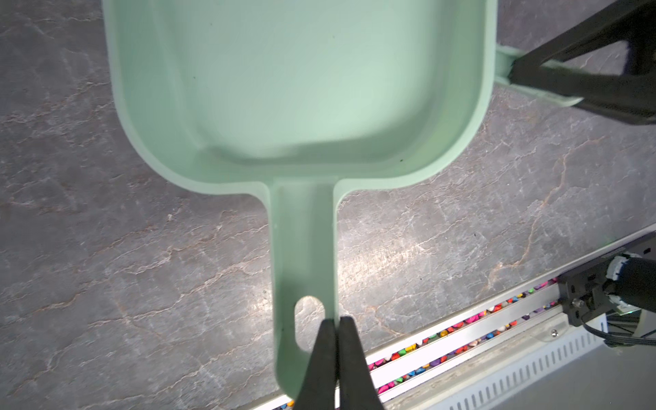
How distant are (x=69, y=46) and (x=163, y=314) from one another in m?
0.233

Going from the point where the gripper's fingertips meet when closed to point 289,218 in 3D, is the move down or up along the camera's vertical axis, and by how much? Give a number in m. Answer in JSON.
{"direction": "up", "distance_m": 0.045}

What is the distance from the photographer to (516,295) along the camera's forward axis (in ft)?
1.006

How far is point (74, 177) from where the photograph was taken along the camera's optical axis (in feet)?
0.660

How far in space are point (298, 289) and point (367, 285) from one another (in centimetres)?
17.9

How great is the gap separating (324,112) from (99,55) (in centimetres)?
22.8

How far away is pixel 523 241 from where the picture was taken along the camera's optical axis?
301 mm

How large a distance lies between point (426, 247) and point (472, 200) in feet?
0.260

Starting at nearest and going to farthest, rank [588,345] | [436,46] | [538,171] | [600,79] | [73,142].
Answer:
[436,46]
[600,79]
[73,142]
[538,171]
[588,345]

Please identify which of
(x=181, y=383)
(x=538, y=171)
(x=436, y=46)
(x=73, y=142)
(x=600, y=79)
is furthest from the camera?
(x=538, y=171)

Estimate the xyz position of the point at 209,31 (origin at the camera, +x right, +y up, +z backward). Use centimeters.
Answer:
(-6.0, 7.8, -11.2)

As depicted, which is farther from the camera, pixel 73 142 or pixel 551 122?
pixel 551 122

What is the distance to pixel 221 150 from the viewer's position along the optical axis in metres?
0.119

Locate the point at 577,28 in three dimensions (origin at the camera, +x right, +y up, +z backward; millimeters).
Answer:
(150, 99, -141)

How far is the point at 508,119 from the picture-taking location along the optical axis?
0.288 meters

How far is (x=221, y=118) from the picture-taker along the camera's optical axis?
11.7 cm

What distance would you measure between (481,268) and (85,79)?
44.8cm

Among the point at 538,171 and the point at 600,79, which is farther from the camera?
the point at 538,171

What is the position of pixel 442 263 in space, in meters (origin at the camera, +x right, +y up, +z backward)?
(0.133, -0.070, -0.278)

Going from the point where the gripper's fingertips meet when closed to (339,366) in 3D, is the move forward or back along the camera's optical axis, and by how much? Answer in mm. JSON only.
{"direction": "back", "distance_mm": 18}

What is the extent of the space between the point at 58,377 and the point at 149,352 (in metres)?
0.073

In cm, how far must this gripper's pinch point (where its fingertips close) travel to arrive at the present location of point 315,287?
1.9

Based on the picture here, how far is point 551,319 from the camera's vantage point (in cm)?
31.6

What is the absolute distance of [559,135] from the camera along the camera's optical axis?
30.5 centimetres

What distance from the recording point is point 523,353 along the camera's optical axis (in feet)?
1.014

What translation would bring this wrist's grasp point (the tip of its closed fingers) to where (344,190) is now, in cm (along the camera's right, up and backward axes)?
(0.6, 5.5, 0.5)

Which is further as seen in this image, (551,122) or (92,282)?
(551,122)
